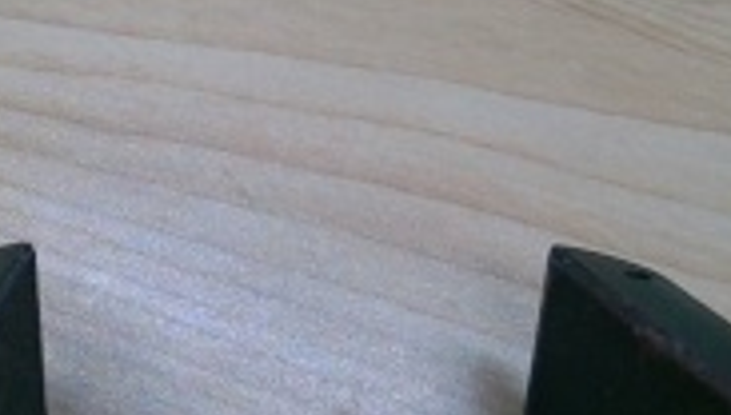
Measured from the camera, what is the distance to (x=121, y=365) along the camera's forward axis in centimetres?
10.5

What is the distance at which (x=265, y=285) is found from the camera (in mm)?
115

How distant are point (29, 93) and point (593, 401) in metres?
0.09

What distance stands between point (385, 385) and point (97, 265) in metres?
0.04

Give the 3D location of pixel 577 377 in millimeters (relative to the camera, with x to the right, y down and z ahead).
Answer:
(20, 17, 88)

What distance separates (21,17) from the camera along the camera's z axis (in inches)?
5.26

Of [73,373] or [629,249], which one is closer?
[73,373]

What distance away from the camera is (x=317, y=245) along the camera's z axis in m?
0.12

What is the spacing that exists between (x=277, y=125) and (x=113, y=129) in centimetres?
2.4

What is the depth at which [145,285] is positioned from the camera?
112mm

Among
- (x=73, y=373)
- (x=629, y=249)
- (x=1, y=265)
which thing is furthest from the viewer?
(x=629, y=249)

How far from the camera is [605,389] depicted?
0.08 m

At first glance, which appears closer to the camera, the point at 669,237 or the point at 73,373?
the point at 73,373

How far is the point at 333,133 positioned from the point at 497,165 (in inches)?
0.94

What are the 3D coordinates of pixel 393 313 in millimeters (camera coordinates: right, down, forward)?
(3, 14, 115)

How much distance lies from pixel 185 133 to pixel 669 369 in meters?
0.08

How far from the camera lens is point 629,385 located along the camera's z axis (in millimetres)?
79

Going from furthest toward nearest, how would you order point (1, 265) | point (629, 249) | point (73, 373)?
point (629, 249) → point (73, 373) → point (1, 265)

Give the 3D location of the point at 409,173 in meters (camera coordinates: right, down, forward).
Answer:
(0.006, -0.005, 0.128)

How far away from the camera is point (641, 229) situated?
129mm

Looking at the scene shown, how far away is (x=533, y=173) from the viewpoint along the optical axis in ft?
0.43

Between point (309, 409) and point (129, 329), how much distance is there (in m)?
0.03
